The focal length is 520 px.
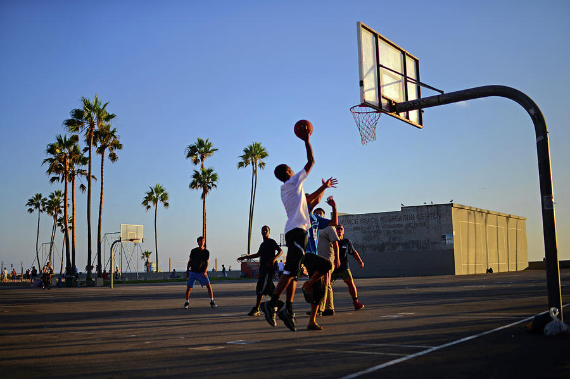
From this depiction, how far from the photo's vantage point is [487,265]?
2110 inches

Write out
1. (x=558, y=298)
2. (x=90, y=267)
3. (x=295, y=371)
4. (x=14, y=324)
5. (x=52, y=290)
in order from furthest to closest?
(x=90, y=267) → (x=52, y=290) → (x=14, y=324) → (x=558, y=298) → (x=295, y=371)

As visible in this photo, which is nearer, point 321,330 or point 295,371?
point 295,371

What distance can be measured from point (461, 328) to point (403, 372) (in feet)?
11.0

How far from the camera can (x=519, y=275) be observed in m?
36.8

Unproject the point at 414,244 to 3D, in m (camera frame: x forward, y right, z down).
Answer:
(49.72, 12.39, 5.27)

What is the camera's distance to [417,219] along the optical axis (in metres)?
49.8

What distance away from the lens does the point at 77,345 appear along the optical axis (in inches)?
288

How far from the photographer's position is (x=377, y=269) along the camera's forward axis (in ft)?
169

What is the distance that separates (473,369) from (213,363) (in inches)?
104

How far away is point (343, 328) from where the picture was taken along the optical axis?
27.9 ft

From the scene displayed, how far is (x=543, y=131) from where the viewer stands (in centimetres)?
789

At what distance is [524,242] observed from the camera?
65.5 metres

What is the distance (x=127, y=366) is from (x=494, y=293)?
13.4 m

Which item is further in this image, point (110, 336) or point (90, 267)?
point (90, 267)

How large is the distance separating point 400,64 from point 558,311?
7199 millimetres

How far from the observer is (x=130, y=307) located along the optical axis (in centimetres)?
1541

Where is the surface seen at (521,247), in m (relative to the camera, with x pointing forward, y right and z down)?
(63.81, 29.03, 7.07)

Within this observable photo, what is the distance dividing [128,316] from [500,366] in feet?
30.8

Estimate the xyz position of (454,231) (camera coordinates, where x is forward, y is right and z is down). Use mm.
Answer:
(47969, 15631, 3915)

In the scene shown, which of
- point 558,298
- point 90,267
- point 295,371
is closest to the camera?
point 295,371

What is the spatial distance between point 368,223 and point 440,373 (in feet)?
159

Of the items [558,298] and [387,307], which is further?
[387,307]
